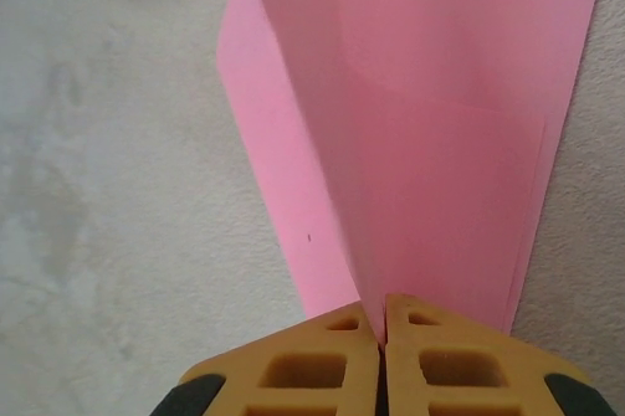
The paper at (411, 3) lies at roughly eleven centimetres from the camera.
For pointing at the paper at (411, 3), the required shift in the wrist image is up.
